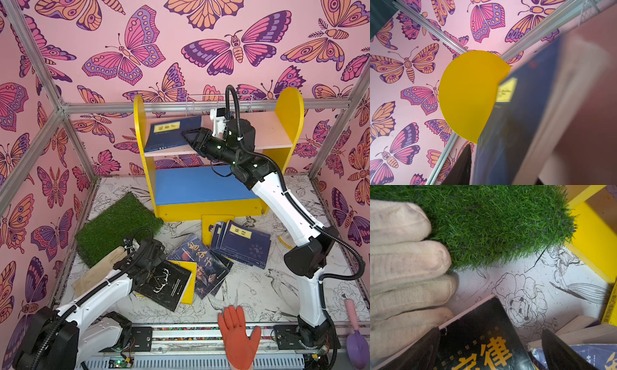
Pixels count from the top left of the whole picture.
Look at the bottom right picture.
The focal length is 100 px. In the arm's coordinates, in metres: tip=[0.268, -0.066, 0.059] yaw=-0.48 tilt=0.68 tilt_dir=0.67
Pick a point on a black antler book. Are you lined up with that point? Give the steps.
Black antler book: pixel (476, 337)
Going straight down, the gripper lands at: (486, 331)
Error right in the picture ≈ -0.010 m
Error up in the picture ≈ -0.004 m
Picture right, in the arm's axes = (cos(yaw), sin(yaw)) = (cos(-0.48), sin(-0.48)) = (0.887, -0.462)
Picture up, in the arm's axes = (-sin(yaw), cos(yaw)) = (0.462, 0.887)
Move = error right × picture right + error up × picture up = -0.010 × (0.887, -0.462) + (-0.004) × (0.462, 0.887) = (-0.011, 0.001) m
Goal = tip + move = (0.268, -0.066) + (-0.011, 0.001) = (0.257, -0.065) m
Distance to move = √((-0.011)² + 0.001²) = 0.011 m
Lined up (within 0.02 m)? 0.011 < 0.02, so yes
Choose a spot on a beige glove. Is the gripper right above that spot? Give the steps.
Beige glove: pixel (396, 265)
Going straight down, the gripper lands at: (486, 331)
Error right in the picture ≈ -0.083 m
Error up in the picture ≈ 0.059 m
Picture right, in the arm's axes = (cos(yaw), sin(yaw)) = (cos(-0.48), sin(-0.48)) = (0.887, -0.462)
Picture up, in the arm's axes = (-sin(yaw), cos(yaw)) = (0.462, 0.887)
Move = error right × picture right + error up × picture up = -0.083 × (0.887, -0.462) + 0.059 × (0.462, 0.887) = (-0.046, 0.091) m
Goal = tip + move = (0.268, -0.066) + (-0.046, 0.091) = (0.222, 0.025) m
Distance to move = √((-0.046)² + 0.091²) = 0.102 m
Lined up (within 0.02 m)? 0.102 ≥ 0.02, so no
